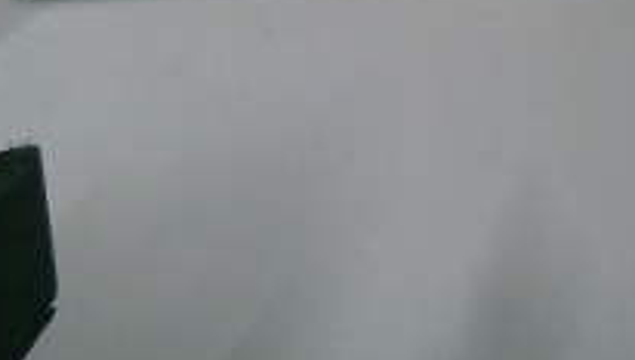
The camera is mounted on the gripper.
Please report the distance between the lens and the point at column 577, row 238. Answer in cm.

16.3 centimetres

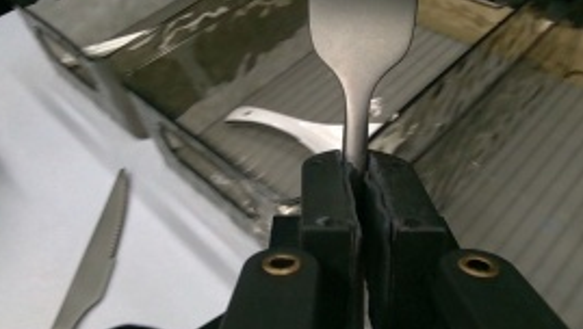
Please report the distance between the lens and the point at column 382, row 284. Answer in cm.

7.5 centimetres

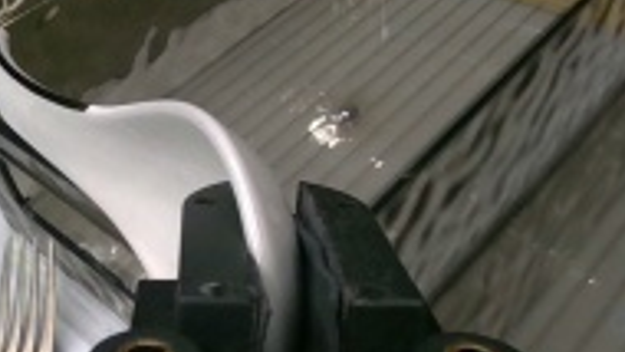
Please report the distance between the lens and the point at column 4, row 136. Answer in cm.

19.1 centimetres

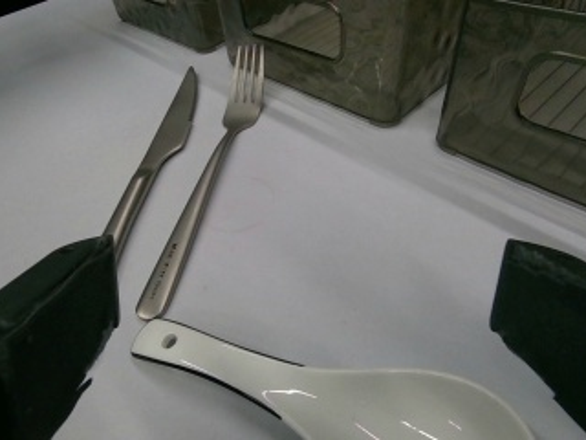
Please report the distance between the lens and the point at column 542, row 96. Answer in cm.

23.8 centimetres

